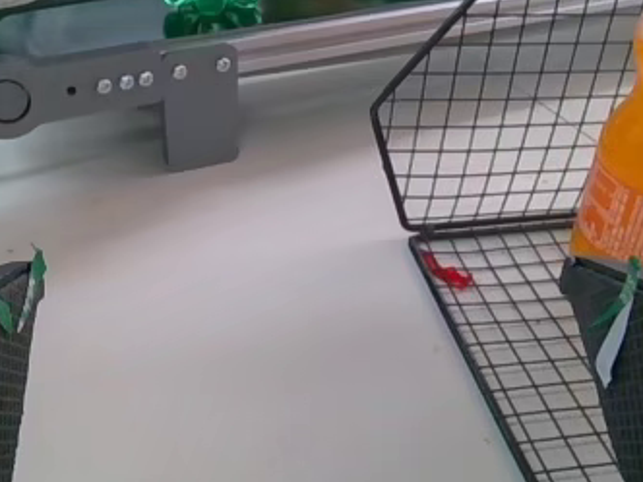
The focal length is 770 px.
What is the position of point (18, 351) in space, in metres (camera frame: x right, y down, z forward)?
(-0.036, 0.013, 0.088)

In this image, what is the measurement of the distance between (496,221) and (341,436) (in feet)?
0.515

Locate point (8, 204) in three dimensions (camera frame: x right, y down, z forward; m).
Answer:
(-0.164, -0.019, 0.386)

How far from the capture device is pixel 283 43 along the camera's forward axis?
1.348 feet

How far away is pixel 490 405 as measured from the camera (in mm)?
287

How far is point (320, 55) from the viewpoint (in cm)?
42.6

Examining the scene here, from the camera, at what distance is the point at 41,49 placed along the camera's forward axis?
14.55 inches

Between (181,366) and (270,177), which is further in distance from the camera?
(270,177)

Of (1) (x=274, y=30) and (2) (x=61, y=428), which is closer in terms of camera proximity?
(2) (x=61, y=428)

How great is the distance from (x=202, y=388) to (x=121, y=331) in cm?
4.8

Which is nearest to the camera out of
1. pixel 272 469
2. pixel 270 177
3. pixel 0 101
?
pixel 272 469

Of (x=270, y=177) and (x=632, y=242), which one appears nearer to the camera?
(x=632, y=242)

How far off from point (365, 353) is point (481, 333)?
50 millimetres

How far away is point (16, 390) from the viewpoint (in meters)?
0.086

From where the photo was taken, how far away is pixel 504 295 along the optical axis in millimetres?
343

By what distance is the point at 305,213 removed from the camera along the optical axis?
39.0cm

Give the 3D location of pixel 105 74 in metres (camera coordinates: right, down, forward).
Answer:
(-0.107, -0.083, 0.368)

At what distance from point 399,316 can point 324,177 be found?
118mm

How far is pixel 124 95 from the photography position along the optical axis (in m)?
0.378

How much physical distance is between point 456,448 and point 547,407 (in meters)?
0.041

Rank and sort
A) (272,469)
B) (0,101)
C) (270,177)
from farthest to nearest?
(270,177) → (0,101) → (272,469)

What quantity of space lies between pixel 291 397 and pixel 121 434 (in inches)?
2.54

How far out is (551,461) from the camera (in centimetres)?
26.9
